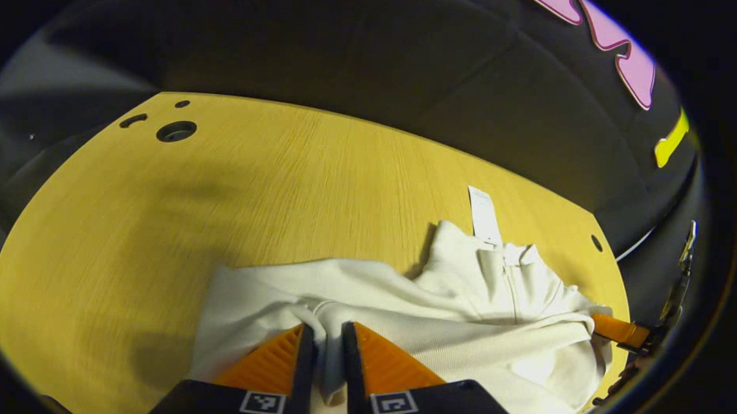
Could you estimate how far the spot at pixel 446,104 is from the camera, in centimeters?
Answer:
33.7 cm
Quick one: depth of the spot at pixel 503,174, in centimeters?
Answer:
42.2 cm
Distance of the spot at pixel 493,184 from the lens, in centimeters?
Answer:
37.9 cm
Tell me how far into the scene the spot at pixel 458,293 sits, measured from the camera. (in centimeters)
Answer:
19.3 cm
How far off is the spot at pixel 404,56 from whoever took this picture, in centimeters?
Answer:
27.3 cm
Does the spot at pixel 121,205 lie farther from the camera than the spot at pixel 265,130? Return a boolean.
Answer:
false
